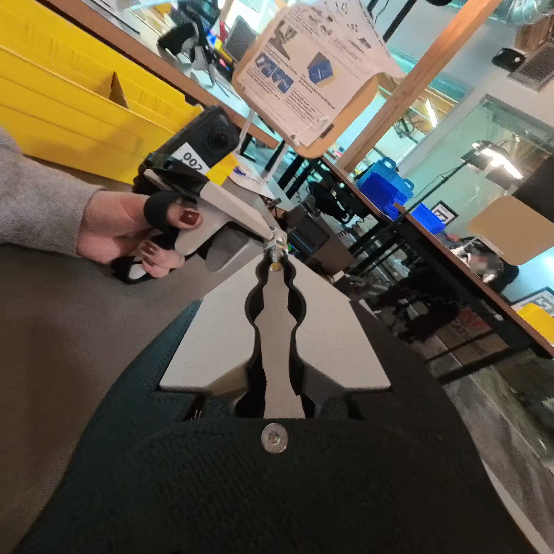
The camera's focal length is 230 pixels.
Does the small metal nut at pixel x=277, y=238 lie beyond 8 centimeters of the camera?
Yes.
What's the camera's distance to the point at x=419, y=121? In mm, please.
3719 millimeters.
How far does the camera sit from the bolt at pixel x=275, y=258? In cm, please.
14.6 centimeters.
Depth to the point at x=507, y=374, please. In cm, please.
380.9 centimeters.
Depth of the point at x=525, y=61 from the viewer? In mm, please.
2694 millimeters.
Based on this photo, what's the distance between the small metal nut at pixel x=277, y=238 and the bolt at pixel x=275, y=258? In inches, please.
0.8 inches.
